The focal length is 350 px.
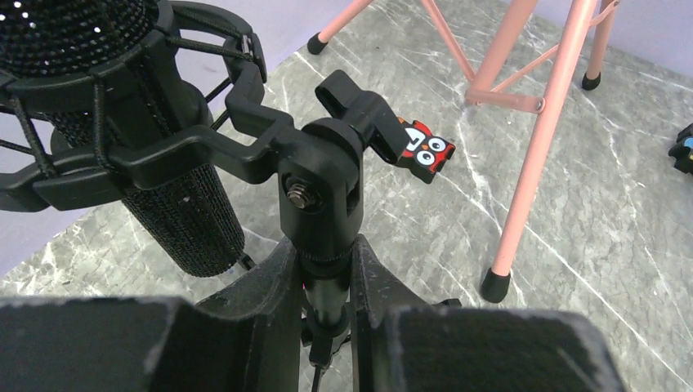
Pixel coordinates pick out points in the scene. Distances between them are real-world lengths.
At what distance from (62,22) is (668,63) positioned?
71.8 centimetres

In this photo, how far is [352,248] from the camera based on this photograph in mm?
120

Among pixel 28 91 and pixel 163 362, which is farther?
pixel 28 91

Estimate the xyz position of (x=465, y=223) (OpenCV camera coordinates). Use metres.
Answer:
(0.113, 0.024, 0.334)

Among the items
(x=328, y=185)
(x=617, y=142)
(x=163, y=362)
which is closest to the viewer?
(x=163, y=362)

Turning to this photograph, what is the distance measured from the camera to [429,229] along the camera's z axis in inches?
12.85

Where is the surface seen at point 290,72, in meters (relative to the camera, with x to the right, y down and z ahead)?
(-0.066, -0.152, 0.425)

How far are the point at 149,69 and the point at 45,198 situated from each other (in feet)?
0.17

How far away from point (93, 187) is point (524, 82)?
1.619 ft

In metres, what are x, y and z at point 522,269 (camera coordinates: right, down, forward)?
(0.158, 0.063, 0.314)

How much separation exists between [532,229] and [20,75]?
0.37 meters

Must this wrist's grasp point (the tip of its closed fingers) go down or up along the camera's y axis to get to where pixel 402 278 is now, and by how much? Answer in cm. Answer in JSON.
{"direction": "down", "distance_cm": 5.0}

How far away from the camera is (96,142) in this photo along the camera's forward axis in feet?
0.35

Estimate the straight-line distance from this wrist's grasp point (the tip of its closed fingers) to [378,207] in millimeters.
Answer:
189

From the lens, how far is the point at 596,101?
45.2 centimetres

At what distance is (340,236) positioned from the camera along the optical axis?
0.342 ft

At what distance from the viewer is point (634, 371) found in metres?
0.28

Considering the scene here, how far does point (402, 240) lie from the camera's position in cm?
31.8

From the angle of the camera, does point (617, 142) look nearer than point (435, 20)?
No

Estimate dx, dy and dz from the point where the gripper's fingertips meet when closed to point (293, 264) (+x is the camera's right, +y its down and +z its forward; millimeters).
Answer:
(-10, 2, -43)

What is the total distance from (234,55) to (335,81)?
0.149 ft

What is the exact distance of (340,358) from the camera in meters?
0.26

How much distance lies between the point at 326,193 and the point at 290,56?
39.7 cm

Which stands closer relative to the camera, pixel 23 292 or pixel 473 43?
pixel 23 292

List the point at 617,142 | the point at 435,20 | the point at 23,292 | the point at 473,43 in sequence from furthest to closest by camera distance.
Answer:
the point at 473,43 > the point at 617,142 > the point at 435,20 > the point at 23,292

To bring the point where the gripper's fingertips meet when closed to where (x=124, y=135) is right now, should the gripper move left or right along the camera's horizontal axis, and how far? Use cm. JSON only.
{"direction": "left", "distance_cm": 7.0}

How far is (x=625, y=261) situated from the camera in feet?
1.07
